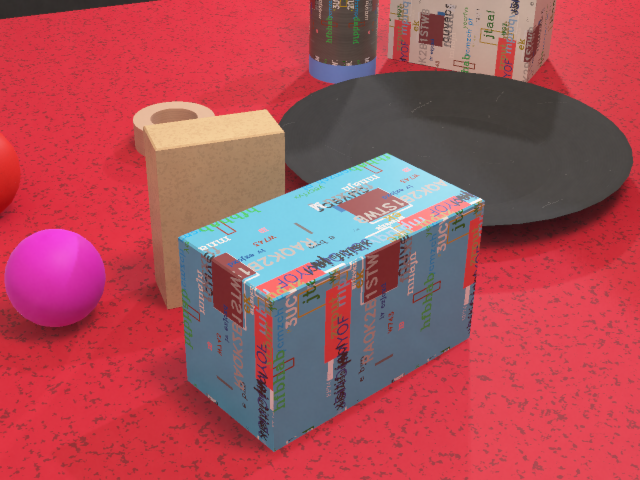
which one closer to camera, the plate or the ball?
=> The ball.
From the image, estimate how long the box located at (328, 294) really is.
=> 148 millimetres.
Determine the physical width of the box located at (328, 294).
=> 100 millimetres.
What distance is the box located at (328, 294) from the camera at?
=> 423 millimetres.
